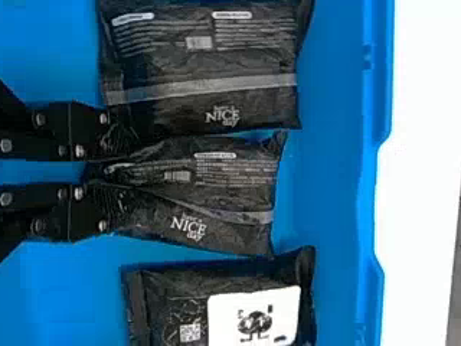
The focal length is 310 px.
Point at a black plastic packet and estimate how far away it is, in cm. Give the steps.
Location: (229, 303)
Edges: (126, 299), (312, 296)
Apparent span = √((312 − 126)² + (299 − 296)²) = 186 px
True span ≈ 13.5 cm
Depth = focal length × true span ÷ apparent span = 310 × 13.5 ÷ 186 = 22.5 cm
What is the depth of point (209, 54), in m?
0.183
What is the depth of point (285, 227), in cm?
25.5
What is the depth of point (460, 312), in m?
1.729
